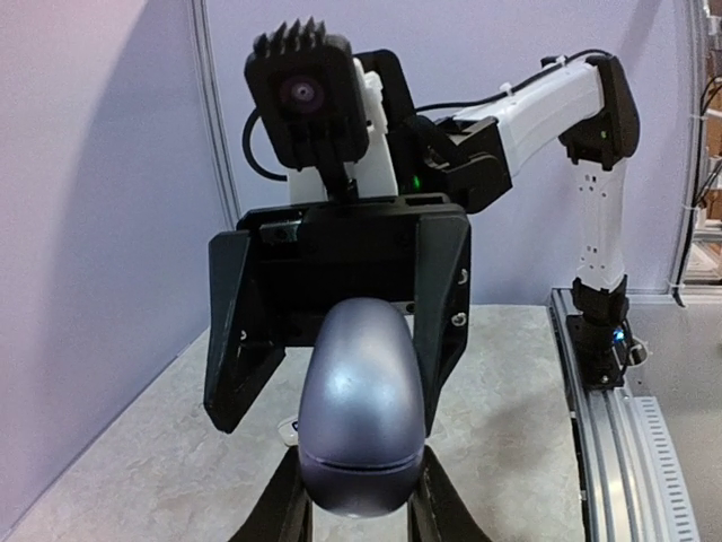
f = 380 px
How far back from the lens is the point at (443, 244)?
=> Its depth is about 13.6 cm.
How far back from the lens is the point at (665, 60)?
=> Its depth is about 48.6 cm.
How far back from the lens is the point at (618, 87)?
=> Its depth is about 30.8 cm.
How far back from the lens is the point at (396, 313)?
=> Its depth is about 9.9 cm.
How far back from the lens is the point at (560, 317)?
=> Its depth is about 66.3 cm.
How far back from the lens is the point at (161, 227)?
=> Its depth is about 69.2 cm.
Report the point-to-point distance between the point at (443, 244) and the point at (665, 60).
=> 74.5 cm or so.
Depth to the point at (354, 482), please.
=> Approximately 6.4 cm.
